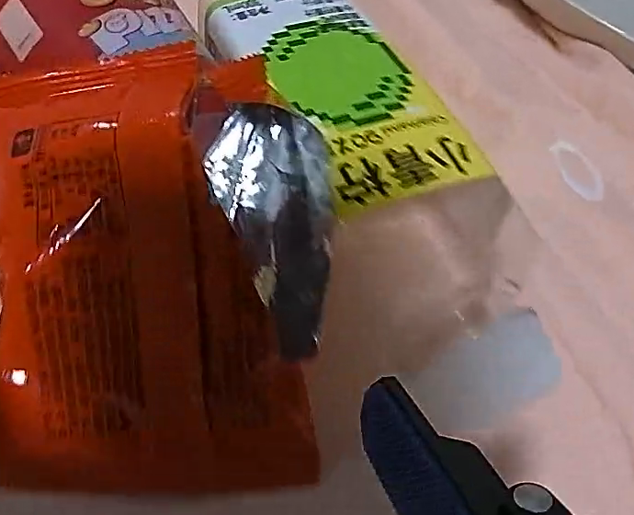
please estimate depth for pixel (441, 365)
(Unit: cm) Tell me briefly.
=> 12.1 centimeters, roughly.
20 centimeters — is pixel (565, 491) closer than that to the camera? (yes/no)
=> Yes
Which is farther from the spot the photo was taken from, pixel (35, 290) or pixel (346, 353)? Tell me briefly.
=> Pixel (346, 353) is further.
